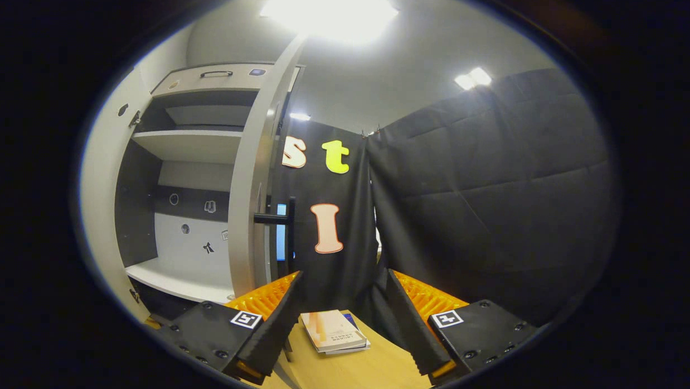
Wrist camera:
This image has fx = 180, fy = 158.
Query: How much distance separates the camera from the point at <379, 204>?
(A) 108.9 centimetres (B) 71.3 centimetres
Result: (A)
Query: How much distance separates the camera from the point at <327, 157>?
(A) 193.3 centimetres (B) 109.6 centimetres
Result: (B)
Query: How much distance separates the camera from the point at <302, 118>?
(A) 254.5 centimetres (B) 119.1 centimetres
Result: (B)
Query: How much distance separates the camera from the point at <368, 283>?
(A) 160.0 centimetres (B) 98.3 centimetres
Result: (B)
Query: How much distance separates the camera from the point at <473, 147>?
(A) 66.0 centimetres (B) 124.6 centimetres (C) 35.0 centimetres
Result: (A)
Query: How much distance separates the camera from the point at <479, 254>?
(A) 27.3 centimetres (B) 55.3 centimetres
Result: (B)
